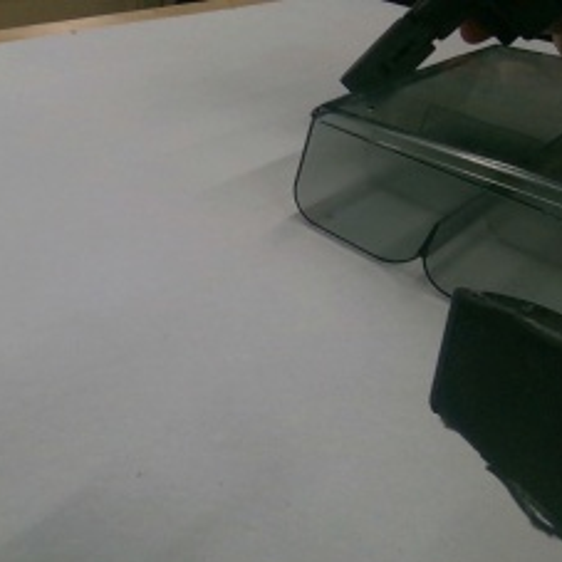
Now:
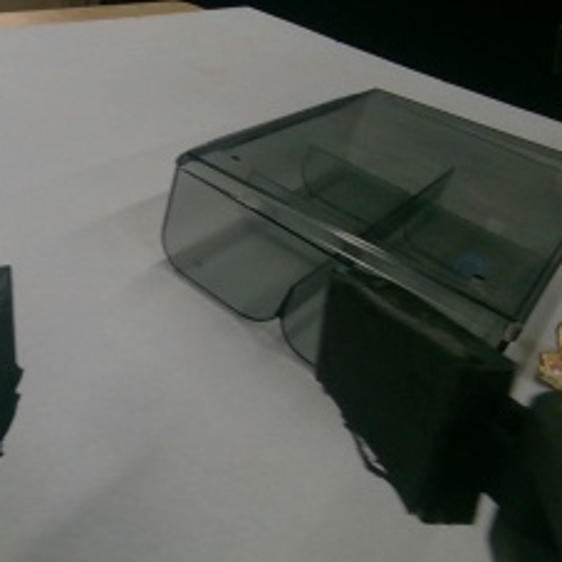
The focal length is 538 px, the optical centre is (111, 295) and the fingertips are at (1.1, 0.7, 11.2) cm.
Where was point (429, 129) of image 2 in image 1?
[559, 79]
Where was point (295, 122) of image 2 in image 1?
[424, 76]
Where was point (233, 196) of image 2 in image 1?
[374, 141]
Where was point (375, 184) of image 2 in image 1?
[507, 135]
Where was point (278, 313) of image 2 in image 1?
[420, 252]
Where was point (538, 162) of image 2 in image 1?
out of view
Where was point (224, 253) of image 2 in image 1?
[356, 206]
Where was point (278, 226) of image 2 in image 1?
[423, 165]
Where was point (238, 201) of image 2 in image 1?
[380, 145]
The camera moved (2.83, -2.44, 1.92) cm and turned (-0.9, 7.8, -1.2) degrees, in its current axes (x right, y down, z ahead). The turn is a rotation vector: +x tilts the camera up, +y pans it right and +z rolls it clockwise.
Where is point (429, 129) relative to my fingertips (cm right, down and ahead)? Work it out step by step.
Match in image 1: (559, 79)
Lens distortion: small
With the camera's turn undone = (559, 79) rotated by (0.9, -7.8, 1.2) degrees = (453, 98)
Disparity in y = 98 − 129 = -31 px
Pixels from centre = 98 − 295 = -197 px
Depth = (focal length × move down − pixels from centre × move ahead) ÷ disparity = (538 × (-2.44) − (-197) × 1.92) ÷ (-31) = (-1312.72 − (-378.24)) ÷ (-31) = -934.48 ÷ (-31) = 30.1 cm
Right of the camera ≈ 18.0 cm
Down from the camera ≈ -9.4 cm
From the fingertips = (right, down, depth) − fingertips = (18.0, -9.4, 30.1) − (1.1, 0.7, 11.2) = (16.9, -10.1, 18.9) cm
Is that point where the fingertips would close? no
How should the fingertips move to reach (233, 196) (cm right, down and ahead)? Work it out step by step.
Match in image 1: (374, 141)
Lens distortion: small
With the camera's turn undone = (374, 141) rotated by (0.9, -7.8, 1.2) degrees = (292, 145)
Disparity in x = 292 − 233 = 59 px
Pixels from centre = 292 − 111 = 181 px
Depth = (focal length × move right − pixels from centre × move ahead) ÷ disparity = (538 × 2.83 − 181 × 1.92) ÷ 59 = (1522.54 − 347.52) ÷ 59 = 1175.02 ÷ 59 = 19.9 cm
Right of the camera = (x − centre x) × depth ÷ focal length = (233 − 111) × 19.9 ÷ 538 = 4.5 cm
Down from the camera = (y − centre y) × depth ÷ focal length = (196 − 295) × 19.9 ÷ 538 = -3.7 cm
From the fingertips = (right, down, depth) − fingertips = (4.5, -3.7, 19.9) − (1.1, 0.7, 11.2) = (3.4, -4.4, 8.7) cm
Is that point where the fingertips would close? no
